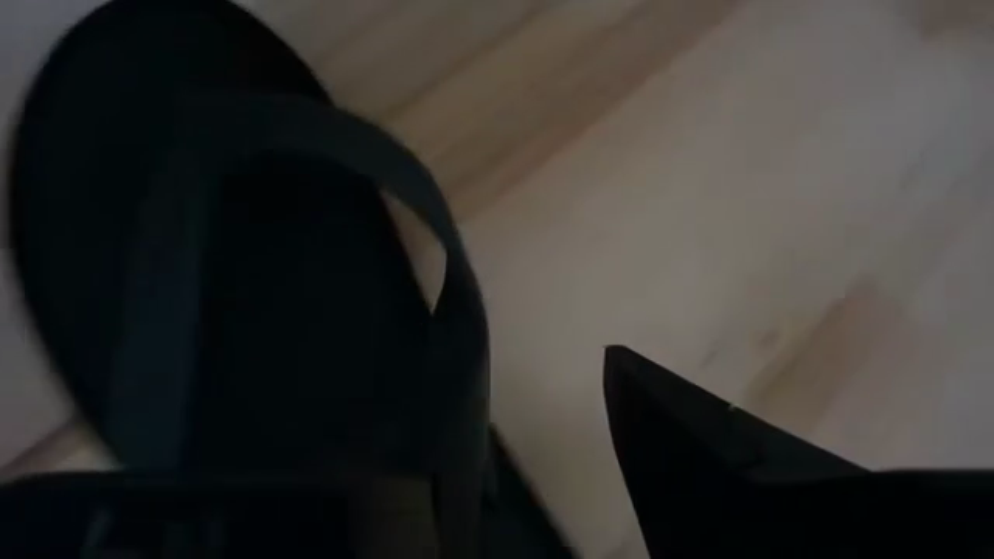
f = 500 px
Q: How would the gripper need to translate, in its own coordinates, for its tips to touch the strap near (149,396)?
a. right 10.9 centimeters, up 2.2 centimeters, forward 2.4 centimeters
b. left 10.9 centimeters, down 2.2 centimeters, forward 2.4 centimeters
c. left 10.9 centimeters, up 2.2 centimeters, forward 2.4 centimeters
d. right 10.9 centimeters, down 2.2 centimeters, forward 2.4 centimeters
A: b. left 10.9 centimeters, down 2.2 centimeters, forward 2.4 centimeters
